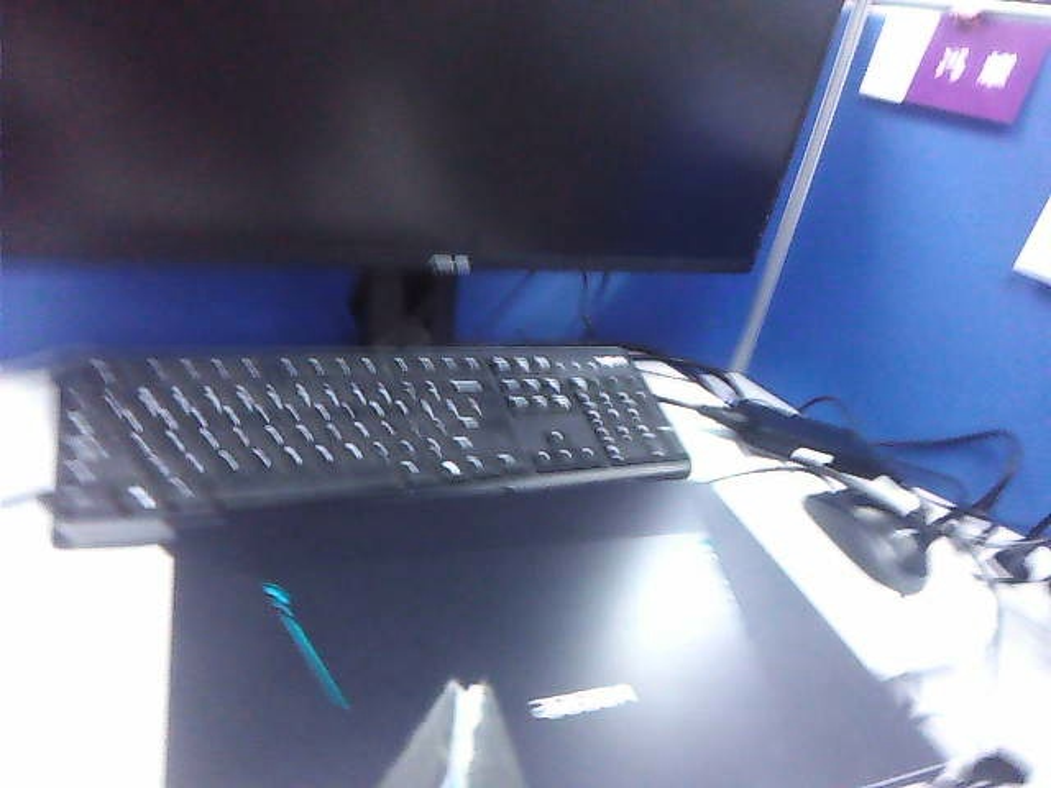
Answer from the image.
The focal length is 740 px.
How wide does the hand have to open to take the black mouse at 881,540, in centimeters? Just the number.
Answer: 4.5
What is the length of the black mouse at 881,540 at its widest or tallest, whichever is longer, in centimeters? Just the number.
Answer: 9.7
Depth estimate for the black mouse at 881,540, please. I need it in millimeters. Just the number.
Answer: 526
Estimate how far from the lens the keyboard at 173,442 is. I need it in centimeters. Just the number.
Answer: 46.1
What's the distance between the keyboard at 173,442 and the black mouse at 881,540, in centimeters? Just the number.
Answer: 47.5
